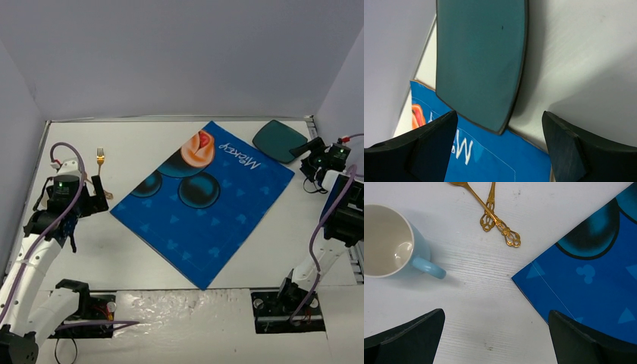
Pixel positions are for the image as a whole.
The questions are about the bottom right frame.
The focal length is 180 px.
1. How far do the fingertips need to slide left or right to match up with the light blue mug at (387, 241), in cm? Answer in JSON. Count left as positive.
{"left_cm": 16}
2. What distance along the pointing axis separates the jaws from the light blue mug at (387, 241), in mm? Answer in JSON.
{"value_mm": 134}
